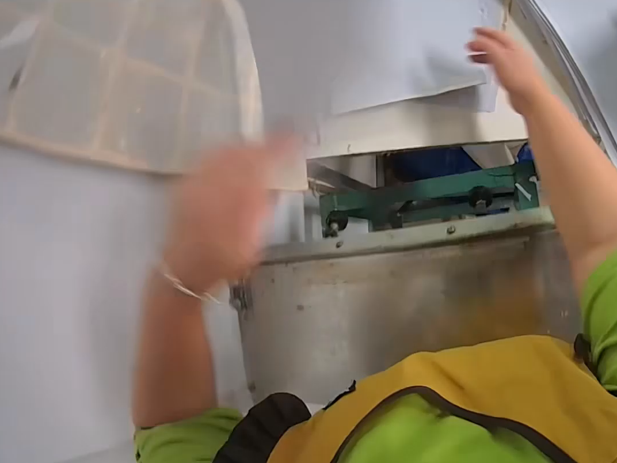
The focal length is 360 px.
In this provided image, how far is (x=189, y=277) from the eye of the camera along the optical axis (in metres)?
0.263

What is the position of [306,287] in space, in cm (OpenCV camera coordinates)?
(-0.6, 8.8, 56.8)

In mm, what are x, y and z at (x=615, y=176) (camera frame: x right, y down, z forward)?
(292, -49, 243)

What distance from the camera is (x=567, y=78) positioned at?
1.294 ft

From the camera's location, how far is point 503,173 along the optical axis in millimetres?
590

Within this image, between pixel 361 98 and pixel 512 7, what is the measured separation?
32.0cm

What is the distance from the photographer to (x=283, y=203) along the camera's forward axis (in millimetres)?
850

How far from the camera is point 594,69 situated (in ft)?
1.136

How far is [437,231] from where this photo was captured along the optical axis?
46.5cm

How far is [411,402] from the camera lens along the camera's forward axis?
0.263m

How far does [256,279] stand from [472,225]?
14.86 inches

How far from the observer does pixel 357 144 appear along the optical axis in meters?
0.589

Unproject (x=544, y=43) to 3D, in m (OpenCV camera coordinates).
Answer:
(0.363, -0.306, 0.416)

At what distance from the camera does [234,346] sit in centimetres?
67.7
